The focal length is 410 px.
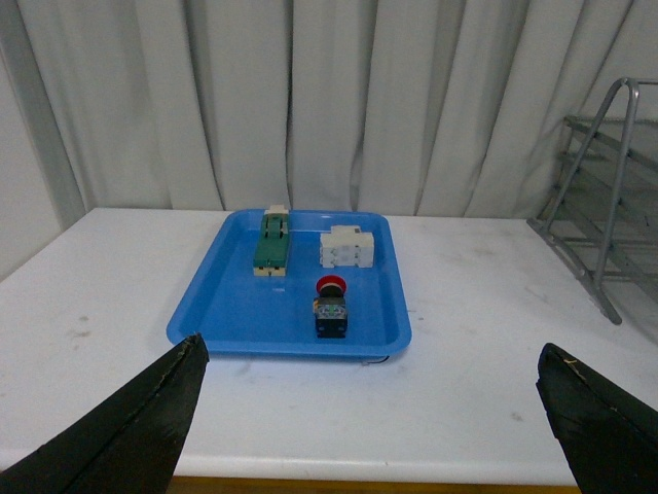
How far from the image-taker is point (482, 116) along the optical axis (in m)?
0.635

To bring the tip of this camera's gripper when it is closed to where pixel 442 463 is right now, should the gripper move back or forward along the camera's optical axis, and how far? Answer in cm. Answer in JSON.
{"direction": "forward", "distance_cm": 24.3}

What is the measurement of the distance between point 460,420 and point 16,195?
65.9cm

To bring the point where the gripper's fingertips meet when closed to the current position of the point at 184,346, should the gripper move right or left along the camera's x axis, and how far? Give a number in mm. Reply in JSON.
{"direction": "left", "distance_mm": 41}

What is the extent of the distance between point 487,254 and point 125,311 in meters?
0.520

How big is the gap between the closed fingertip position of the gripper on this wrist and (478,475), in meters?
0.313

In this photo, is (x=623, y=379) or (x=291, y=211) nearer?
(x=623, y=379)

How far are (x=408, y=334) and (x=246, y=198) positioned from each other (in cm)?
39.8

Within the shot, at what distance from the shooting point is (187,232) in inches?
26.98

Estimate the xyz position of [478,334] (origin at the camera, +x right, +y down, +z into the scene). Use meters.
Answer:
(0.176, 0.096, 0.481)

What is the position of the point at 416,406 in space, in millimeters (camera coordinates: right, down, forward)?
(85, 147, 394)

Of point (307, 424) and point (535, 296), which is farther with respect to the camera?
point (535, 296)

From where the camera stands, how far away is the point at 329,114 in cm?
62.3

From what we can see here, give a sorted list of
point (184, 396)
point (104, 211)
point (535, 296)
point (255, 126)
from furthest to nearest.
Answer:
point (104, 211)
point (255, 126)
point (535, 296)
point (184, 396)

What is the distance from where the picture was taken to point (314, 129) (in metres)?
0.634

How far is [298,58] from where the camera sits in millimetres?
574

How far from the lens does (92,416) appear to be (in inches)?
2.79

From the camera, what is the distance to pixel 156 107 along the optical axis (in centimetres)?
61.9

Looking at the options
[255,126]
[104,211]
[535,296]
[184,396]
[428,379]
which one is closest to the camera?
[184,396]

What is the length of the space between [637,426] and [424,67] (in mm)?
592

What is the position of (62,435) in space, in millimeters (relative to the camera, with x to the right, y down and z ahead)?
(-44, 30, 67)

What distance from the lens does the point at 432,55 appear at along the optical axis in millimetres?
570

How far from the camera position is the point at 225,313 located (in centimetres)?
50.4

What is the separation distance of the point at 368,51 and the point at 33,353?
22.26 inches

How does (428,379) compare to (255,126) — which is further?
(255,126)

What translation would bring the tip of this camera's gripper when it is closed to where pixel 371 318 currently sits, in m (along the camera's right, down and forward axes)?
(0.043, 0.058, 0.397)
